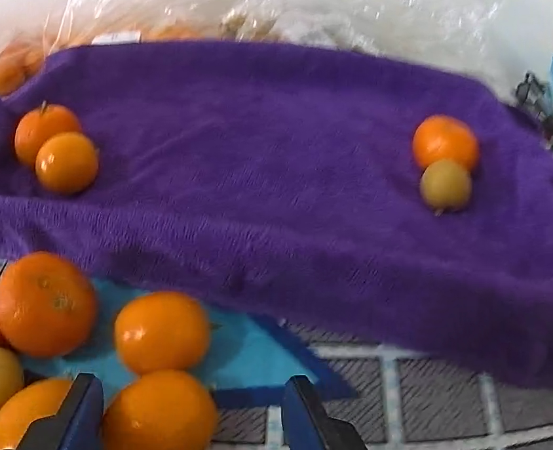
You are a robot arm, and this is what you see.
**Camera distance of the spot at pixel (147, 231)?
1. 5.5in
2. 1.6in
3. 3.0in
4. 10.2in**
1. 5.5in

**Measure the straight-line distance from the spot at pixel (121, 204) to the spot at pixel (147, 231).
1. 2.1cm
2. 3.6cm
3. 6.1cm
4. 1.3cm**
3. 6.1cm

